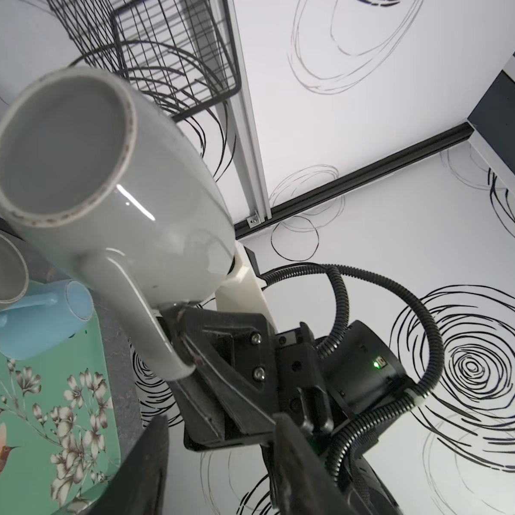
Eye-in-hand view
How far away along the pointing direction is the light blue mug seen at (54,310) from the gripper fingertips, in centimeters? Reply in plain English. The axial distance from the jaws to the light blue mug seen at (54,310) is 24.2 cm.
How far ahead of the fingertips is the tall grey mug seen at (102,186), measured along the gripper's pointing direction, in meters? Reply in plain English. The gripper's remaining advance to be level with the tall grey mug seen at (102,186) is 0.024 m.
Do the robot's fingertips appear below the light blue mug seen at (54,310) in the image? Yes.
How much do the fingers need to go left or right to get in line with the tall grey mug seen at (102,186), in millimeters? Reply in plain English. The left/right displacement of the tall grey mug seen at (102,186) relative to the tool tip is 34 mm to the left.
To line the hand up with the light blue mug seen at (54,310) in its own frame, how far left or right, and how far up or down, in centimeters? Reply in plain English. The alignment correction needed for the light blue mug seen at (54,310) in the gripper's frame is 20.9 cm to the left and 12.7 cm down.
